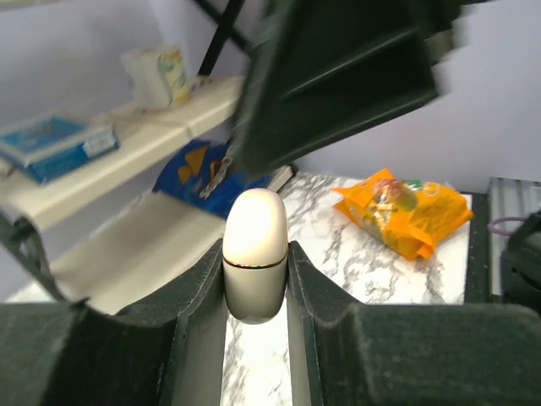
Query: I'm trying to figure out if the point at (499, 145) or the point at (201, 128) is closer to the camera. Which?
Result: The point at (201, 128).
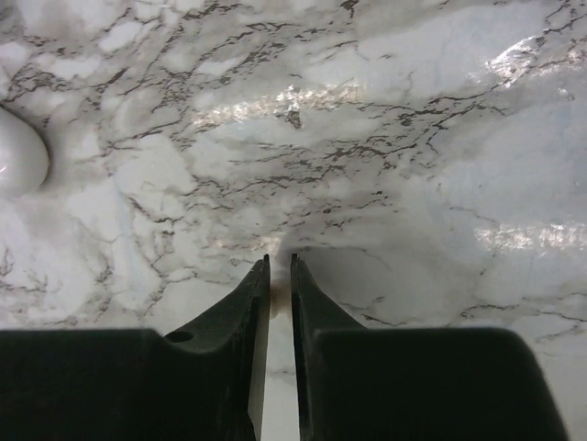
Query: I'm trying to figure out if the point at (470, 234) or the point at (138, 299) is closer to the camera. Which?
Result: The point at (470, 234).
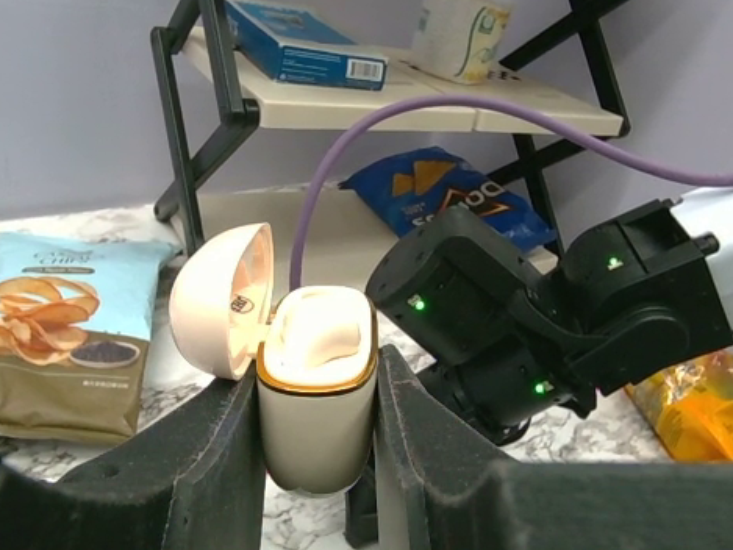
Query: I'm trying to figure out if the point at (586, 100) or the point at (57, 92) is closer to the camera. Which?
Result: The point at (57, 92).
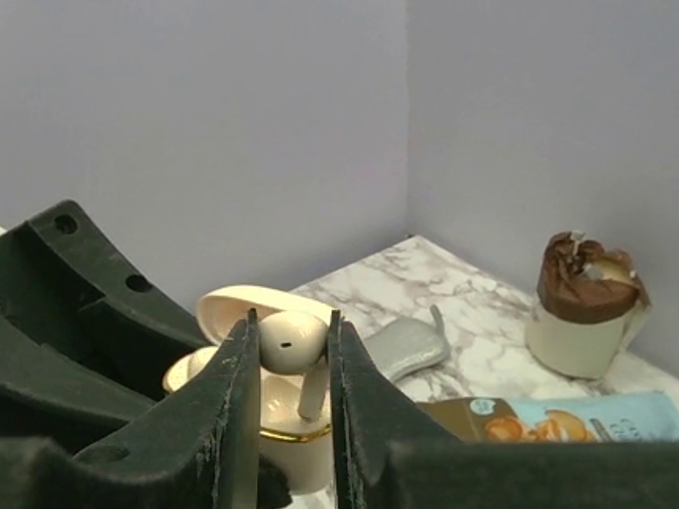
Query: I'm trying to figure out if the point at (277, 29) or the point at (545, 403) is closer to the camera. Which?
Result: The point at (545, 403).
